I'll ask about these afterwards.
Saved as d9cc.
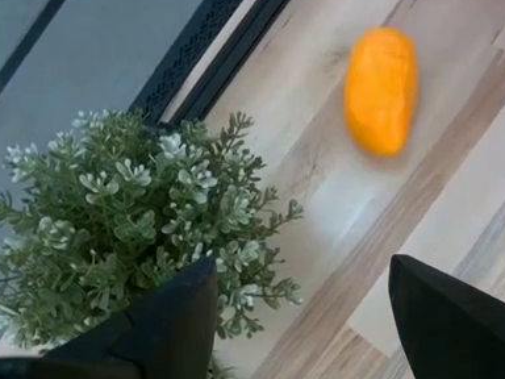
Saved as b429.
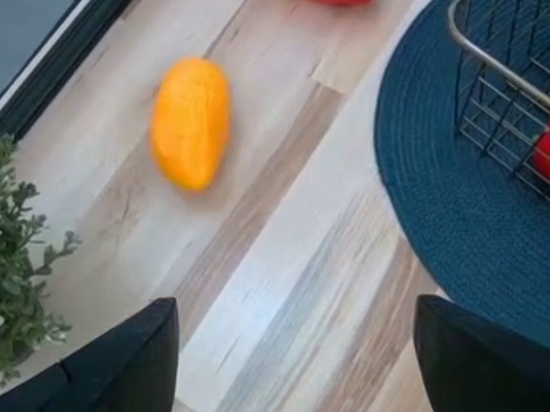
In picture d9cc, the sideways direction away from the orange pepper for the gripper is left.
